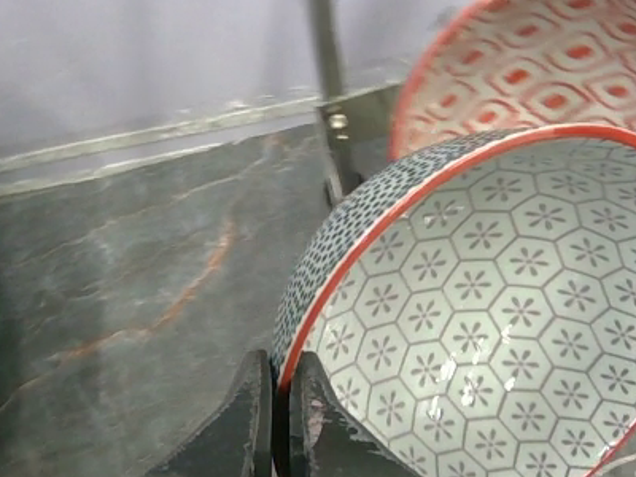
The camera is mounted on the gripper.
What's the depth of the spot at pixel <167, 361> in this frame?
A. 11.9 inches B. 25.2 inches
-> A
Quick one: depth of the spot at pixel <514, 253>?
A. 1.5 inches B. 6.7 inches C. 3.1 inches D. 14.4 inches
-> B
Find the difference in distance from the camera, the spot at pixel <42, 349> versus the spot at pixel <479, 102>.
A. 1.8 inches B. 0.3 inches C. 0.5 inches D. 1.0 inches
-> A
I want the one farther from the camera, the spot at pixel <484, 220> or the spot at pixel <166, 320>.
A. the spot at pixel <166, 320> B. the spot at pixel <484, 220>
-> A
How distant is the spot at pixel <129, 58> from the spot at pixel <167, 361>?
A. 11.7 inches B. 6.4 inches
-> B
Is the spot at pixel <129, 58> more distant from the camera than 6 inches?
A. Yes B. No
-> A
